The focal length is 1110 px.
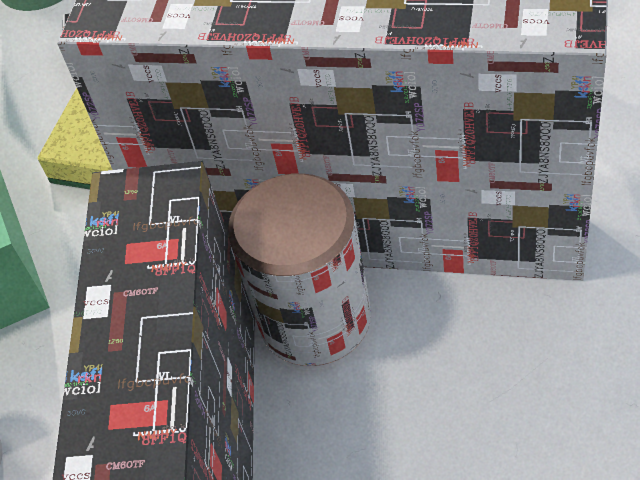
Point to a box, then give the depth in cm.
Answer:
(368,114), 62.0 cm

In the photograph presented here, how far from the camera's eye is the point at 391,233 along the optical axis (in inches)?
27.89

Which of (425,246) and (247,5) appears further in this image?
(425,246)

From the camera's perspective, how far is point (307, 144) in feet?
2.134

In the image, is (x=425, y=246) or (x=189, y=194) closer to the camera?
(x=189, y=194)

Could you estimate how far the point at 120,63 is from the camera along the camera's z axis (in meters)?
0.620

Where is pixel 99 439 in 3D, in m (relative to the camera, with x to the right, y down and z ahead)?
(-0.102, 0.092, 0.511)

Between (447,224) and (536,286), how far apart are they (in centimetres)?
7.8

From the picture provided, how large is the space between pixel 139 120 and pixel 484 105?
20.5cm

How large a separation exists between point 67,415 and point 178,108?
0.670ft

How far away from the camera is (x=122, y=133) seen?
0.671m

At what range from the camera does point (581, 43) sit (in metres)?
0.561

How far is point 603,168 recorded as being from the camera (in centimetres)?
76.9

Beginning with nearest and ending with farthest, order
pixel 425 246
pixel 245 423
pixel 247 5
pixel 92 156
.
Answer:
pixel 247 5, pixel 245 423, pixel 425 246, pixel 92 156

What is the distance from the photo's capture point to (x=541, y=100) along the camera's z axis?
0.588 metres

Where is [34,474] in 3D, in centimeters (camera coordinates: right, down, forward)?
(-17.7, 14.5, 68.6)

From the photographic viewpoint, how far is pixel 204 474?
1.746 ft

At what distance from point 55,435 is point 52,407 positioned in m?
0.021
